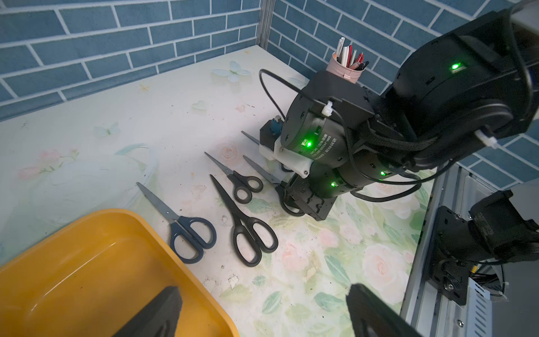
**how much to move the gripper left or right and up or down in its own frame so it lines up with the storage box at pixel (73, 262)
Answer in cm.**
left: 23.5, then down: 10.2

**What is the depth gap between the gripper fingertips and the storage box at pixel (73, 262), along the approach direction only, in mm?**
101

